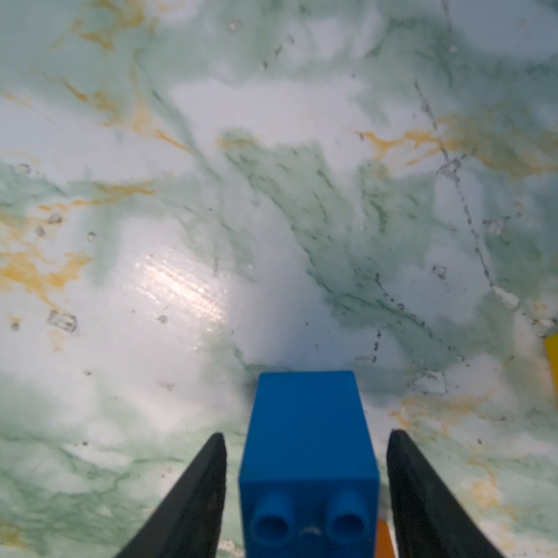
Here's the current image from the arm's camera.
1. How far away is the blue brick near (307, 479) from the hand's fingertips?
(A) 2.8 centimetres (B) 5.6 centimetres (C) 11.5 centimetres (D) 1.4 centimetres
(A) 2.8 centimetres
